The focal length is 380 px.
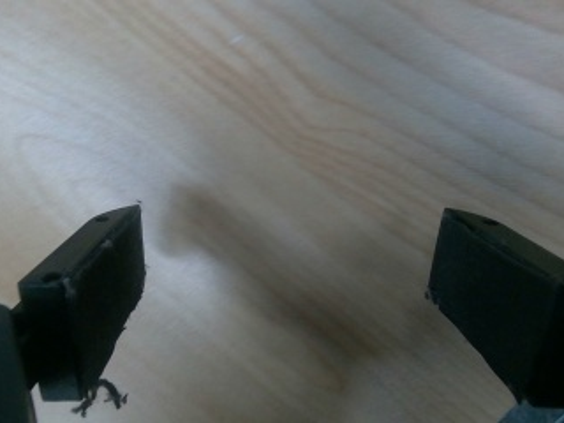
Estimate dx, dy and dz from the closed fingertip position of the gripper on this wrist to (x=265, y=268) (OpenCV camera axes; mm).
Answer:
(-4, 11, 4)

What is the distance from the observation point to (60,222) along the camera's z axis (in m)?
0.11

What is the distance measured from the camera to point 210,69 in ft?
0.35

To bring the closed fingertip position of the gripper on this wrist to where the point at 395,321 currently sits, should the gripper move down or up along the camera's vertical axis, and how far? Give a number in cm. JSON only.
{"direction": "down", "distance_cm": 2.7}

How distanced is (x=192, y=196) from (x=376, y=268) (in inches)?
2.32

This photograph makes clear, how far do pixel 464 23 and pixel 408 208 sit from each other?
0.170 ft

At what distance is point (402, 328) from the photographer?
0.394 feet

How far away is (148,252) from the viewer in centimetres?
11.6

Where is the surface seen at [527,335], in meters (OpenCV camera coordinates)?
(0.042, 0.022, 0.070)

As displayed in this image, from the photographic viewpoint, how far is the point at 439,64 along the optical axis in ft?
0.36

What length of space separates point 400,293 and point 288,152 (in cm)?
5.4

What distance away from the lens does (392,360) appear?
12.2 cm

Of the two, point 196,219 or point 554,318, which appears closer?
point 554,318

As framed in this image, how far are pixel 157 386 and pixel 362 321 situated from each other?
7.0 cm

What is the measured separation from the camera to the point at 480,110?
0.362ft

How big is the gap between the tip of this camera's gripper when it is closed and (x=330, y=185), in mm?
20

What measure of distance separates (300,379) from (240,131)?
0.08 meters

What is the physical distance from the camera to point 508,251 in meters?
0.07

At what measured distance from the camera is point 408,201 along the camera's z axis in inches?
4.49

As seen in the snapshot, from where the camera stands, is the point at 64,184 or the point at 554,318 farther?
the point at 64,184

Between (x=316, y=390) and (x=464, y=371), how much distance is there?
0.05 meters

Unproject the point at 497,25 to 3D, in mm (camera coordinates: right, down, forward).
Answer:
(57, -50, 107)

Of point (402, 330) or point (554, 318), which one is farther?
point (402, 330)

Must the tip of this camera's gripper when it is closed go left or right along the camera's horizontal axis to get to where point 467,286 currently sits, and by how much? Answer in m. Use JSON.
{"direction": "right", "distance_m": 0.040}

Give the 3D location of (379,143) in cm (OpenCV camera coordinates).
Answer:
(2.7, -1.9, 11.2)
